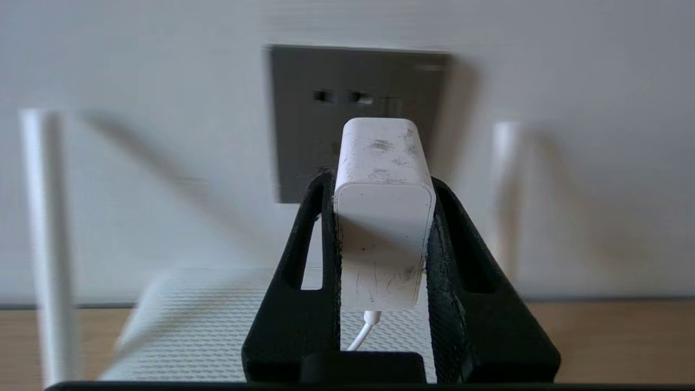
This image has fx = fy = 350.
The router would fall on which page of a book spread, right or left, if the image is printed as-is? left
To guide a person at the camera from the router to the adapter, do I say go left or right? right
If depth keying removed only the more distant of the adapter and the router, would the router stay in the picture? no
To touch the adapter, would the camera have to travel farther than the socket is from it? no
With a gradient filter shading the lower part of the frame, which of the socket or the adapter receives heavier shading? the adapter
